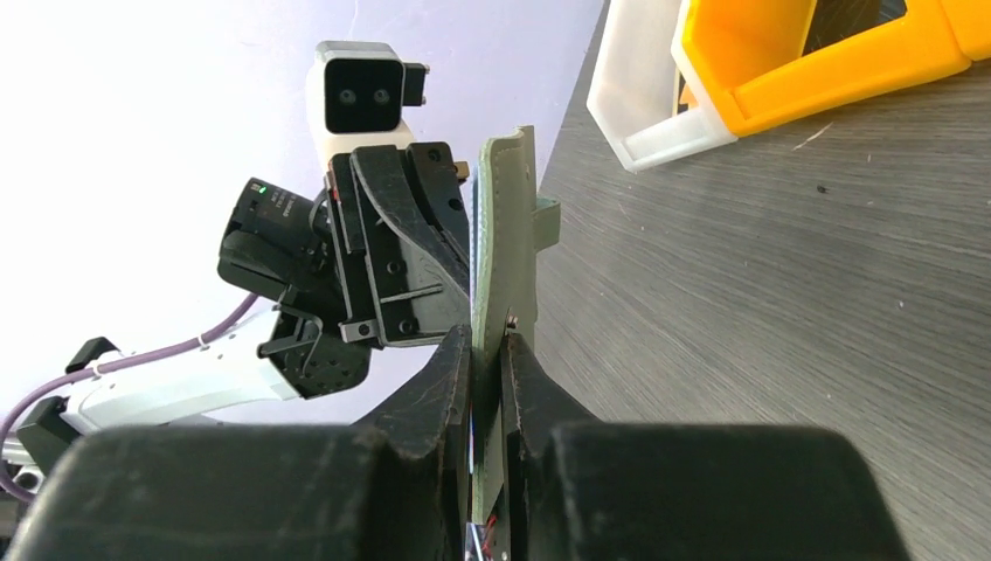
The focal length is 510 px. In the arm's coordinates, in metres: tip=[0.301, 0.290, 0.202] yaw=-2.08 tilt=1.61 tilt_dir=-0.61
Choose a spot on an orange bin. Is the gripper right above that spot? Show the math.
Orange bin: at (769, 84)
Where the gripper would land: (911, 458)
Offset right in the picture: about 0.065 m, after correcting for the viewing angle (in raw pixels, the point is left of the landing spot)
Offset up in the picture: about 0.169 m
Picture right, in the arm's axes = (cos(yaw), sin(yaw)) = (cos(-2.08), sin(-2.08)) = (-0.487, -0.873)
Picture up, in the arm's axes = (-sin(yaw), cos(yaw)) = (0.873, -0.487)
Move = offset right * picture right + offset up * picture up = 0.065 * (-0.487, -0.873) + 0.169 * (0.873, -0.487) = (0.116, -0.139) m
Goal = tip + move = (0.301, 0.290) + (0.116, -0.139) = (0.417, 0.151) m
Distance to move = sqrt(0.116^2 + (-0.139)^2) = 0.181 m
Lined up (within 0.02 m)? 0.181 >= 0.02, so no
